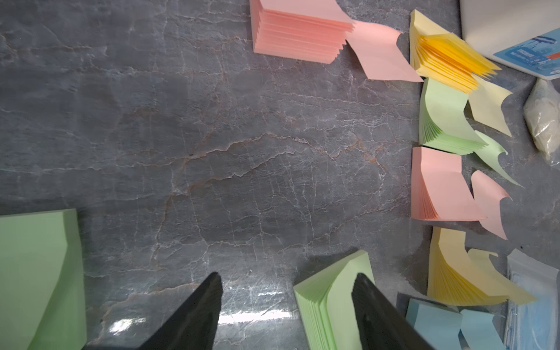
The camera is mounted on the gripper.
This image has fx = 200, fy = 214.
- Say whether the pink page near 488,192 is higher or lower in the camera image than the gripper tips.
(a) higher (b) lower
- a
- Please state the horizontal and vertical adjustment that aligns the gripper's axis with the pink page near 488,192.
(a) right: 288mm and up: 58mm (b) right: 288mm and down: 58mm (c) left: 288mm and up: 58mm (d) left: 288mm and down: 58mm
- b
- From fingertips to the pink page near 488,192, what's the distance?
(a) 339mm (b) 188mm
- a
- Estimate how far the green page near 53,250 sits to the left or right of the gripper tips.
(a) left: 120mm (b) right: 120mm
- a
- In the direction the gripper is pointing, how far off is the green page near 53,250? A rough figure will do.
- 11mm.
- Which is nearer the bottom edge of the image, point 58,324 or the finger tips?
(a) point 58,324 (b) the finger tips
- a
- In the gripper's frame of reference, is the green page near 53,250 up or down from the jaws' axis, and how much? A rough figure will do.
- Up: 9mm.
